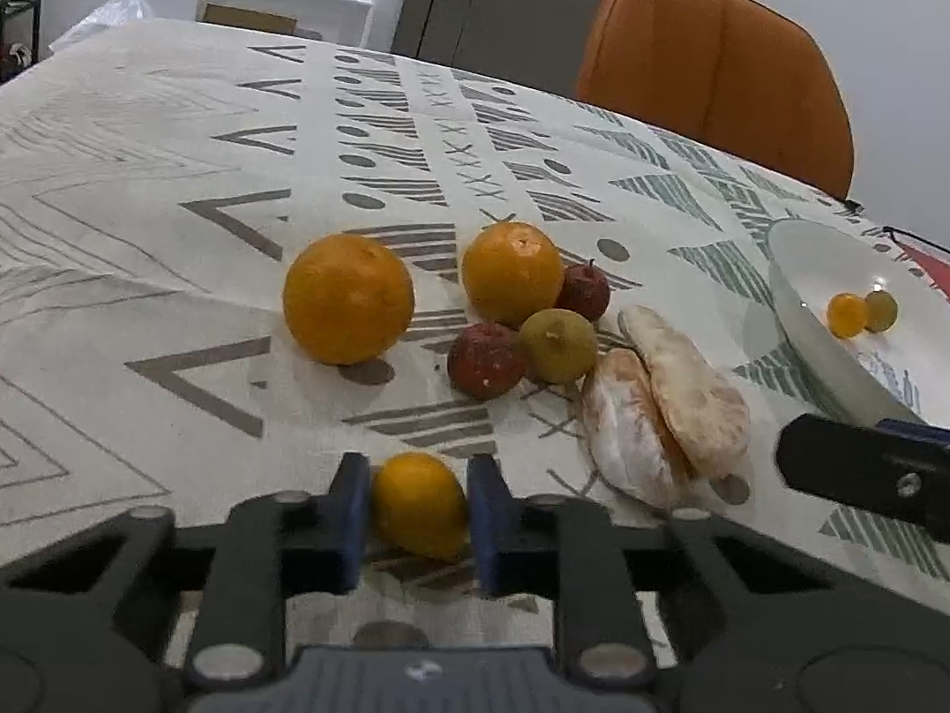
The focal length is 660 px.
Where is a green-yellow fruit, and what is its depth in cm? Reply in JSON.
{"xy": [557, 340], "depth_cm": 21.6}
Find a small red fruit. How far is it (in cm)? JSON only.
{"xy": [483, 359], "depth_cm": 20.5}
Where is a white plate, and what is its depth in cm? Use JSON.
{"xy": [935, 371], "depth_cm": 31.1}
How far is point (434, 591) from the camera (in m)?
0.150
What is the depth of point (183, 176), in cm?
26.5
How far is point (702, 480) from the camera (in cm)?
20.4
